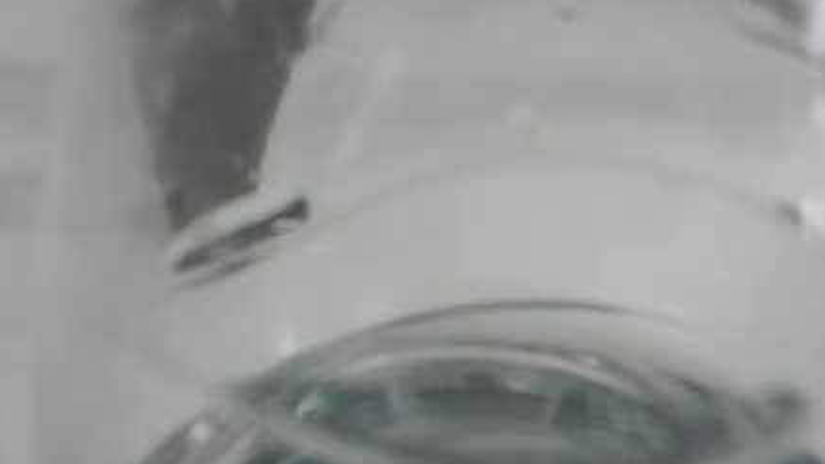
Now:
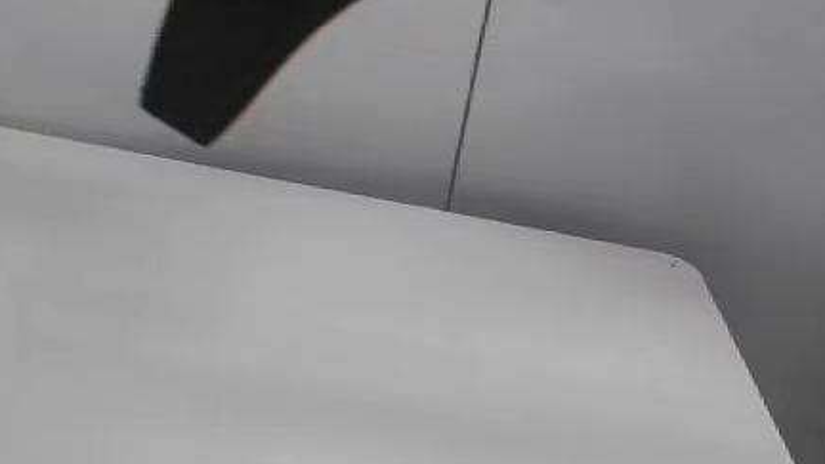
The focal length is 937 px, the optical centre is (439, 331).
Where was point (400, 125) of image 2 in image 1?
out of view
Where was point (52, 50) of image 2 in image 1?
out of view
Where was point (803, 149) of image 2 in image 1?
out of view
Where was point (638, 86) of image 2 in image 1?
out of view
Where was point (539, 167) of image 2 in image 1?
out of view
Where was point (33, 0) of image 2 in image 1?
out of view
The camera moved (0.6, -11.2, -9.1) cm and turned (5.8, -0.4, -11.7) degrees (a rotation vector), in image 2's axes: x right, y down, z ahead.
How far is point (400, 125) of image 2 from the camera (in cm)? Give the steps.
Same point in image 1: out of view, so can't triangulate
Estimated depth ≈ 75.7 cm
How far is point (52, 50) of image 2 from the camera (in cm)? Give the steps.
Same point in image 1: out of view, so can't triangulate
Estimated depth ≈ 68.1 cm
